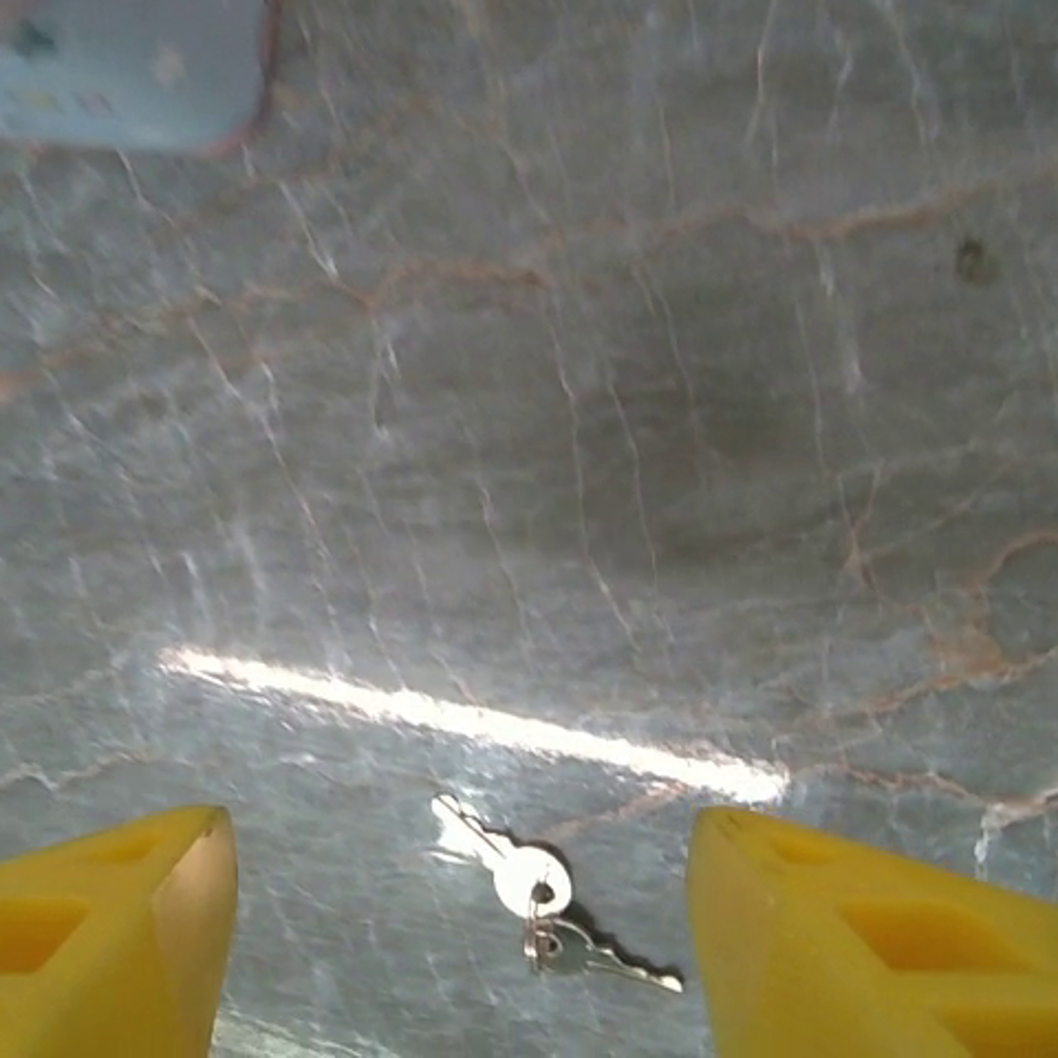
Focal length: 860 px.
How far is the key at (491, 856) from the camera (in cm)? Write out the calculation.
Real size ≈ 2.9 cm
Opposite edges: (436, 819), (565, 905)
Size in pixels = √((565 - 436)² + (905 - 819)²) = 155 px
Distance = focal length · real size / size in pixels = 860 · 2.9 / 155 = 16.1 cm
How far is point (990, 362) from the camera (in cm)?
13.0
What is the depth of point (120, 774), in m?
0.18
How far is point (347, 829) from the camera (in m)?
0.17
